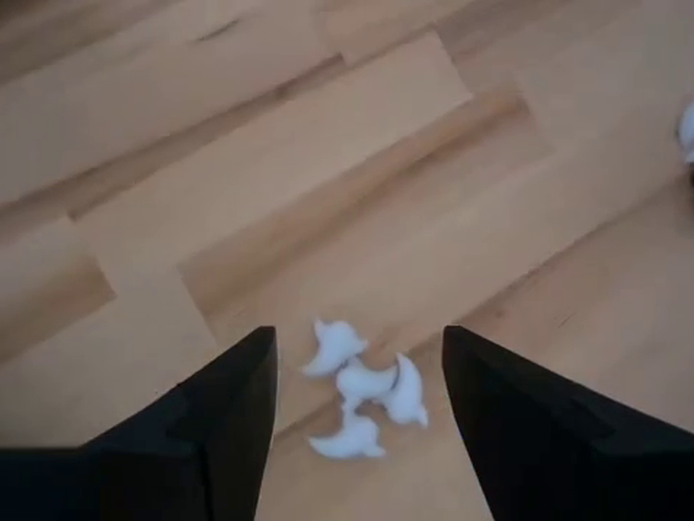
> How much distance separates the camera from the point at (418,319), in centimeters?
~23.6 centimeters
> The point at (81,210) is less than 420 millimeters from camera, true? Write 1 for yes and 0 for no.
1
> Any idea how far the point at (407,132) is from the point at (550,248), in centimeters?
~9.7 centimeters
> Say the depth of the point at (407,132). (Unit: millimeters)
~243 millimeters
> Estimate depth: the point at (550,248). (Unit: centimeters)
~25.3 centimeters
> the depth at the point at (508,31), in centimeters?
~25.8 centimeters
